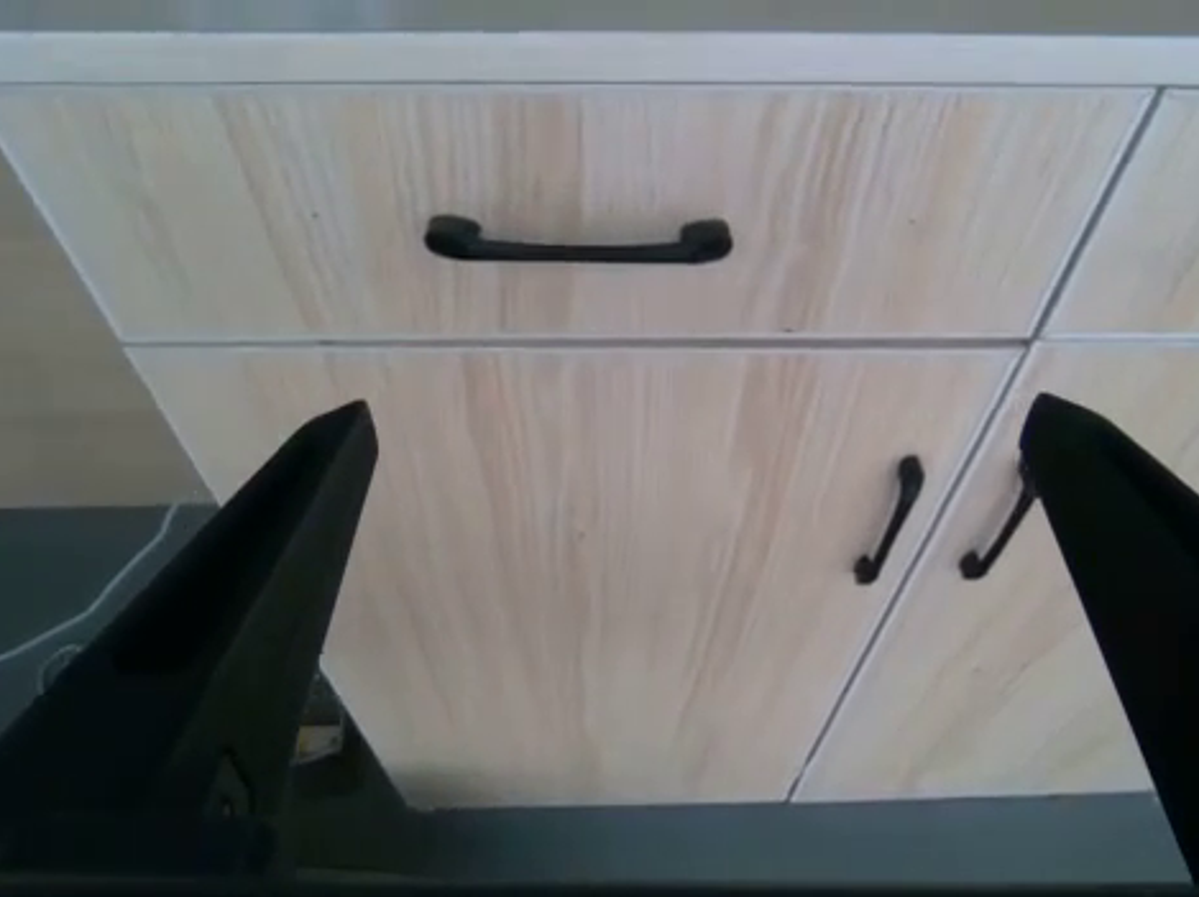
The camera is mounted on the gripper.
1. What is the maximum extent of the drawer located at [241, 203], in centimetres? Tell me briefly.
From one end to the other, the drawer located at [241, 203] is roughly 46.5 cm.
